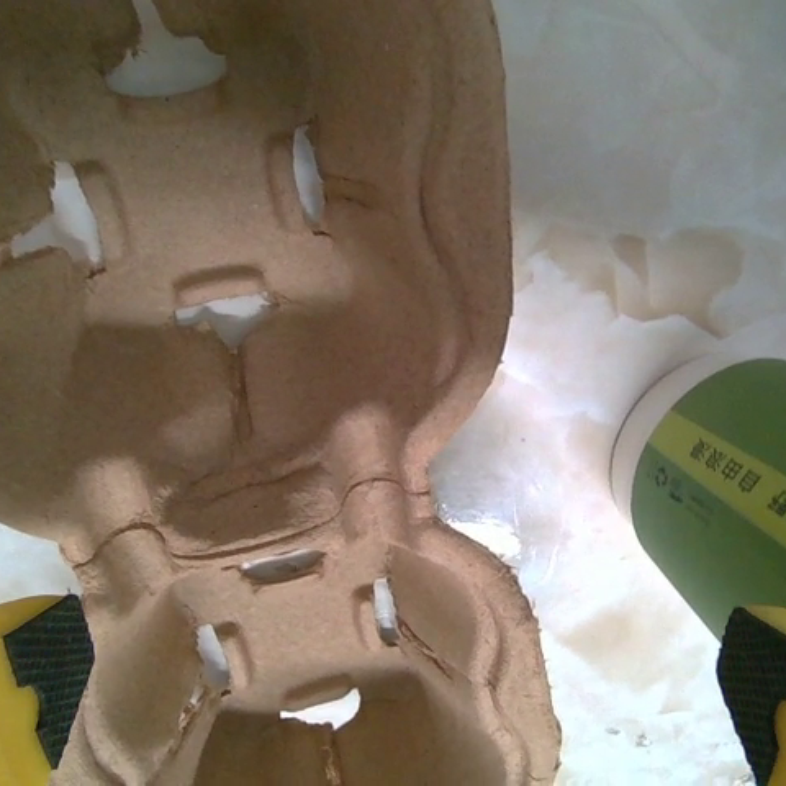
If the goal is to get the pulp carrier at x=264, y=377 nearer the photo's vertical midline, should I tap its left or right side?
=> left
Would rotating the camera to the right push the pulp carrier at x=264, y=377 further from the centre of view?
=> yes
